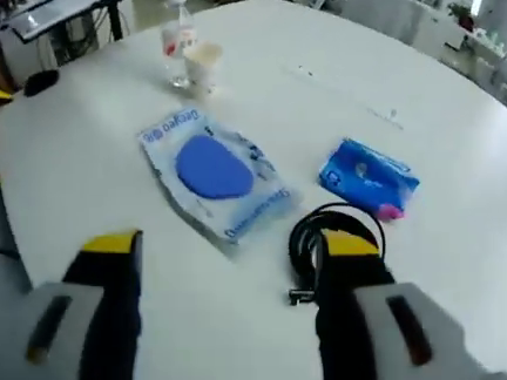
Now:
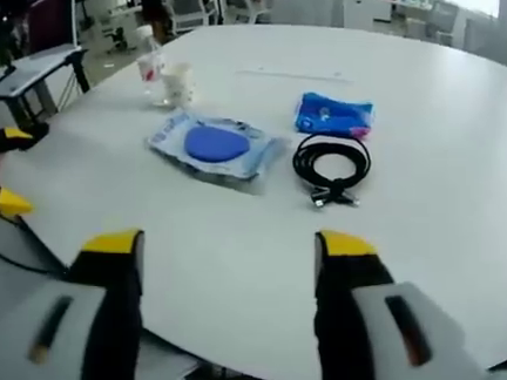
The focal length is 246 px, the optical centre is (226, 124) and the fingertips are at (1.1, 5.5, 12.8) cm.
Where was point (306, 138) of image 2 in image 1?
[322, 206]
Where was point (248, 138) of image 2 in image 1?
[254, 175]
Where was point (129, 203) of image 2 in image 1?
[94, 211]
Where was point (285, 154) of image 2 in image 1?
[289, 215]
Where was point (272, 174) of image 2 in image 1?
[261, 240]
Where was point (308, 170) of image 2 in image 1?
[301, 258]
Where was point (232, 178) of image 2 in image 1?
[211, 232]
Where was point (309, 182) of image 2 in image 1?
[296, 272]
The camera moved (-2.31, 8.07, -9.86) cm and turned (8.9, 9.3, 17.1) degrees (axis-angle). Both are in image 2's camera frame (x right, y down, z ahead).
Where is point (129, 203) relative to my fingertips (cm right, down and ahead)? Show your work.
Same point in image 1: (94, 211)
Lens distortion: too large to triangulate
Depth by eye ≈ 30.9 cm
Right of the camera ≈ -13.3 cm
Down from the camera ≈ 10.9 cm
Offset = (right, down, depth) - fingertips = (-13.3, 10.9, 30.9) - (1.1, 5.5, 12.8) = (-14.4, 5.4, 18.1) cm
Is that point where the fingertips would close? no
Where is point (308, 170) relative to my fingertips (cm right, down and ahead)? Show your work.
Same point in image 1: (301, 258)
Lens distortion: too large to triangulate
Depth by eye ≈ 30.1 cm
Right of the camera ≈ 10.6 cm
Down from the camera ≈ 5.9 cm
Offset = (right, down, depth) - fingertips = (10.6, 5.9, 30.1) - (1.1, 5.5, 12.8) = (9.5, 0.4, 17.3) cm
Is that point where the fingertips would close? no
